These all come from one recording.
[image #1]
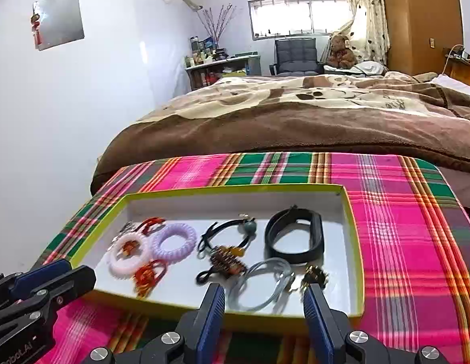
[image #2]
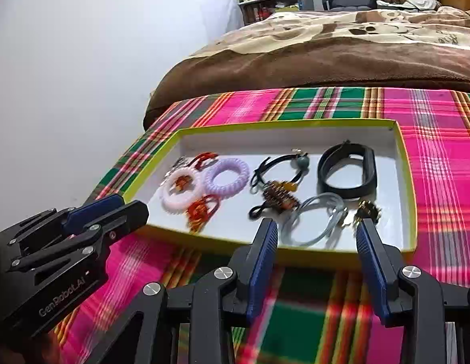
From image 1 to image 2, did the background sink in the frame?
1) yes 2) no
2
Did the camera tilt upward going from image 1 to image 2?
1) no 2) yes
1
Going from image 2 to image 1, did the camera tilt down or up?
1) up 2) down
1
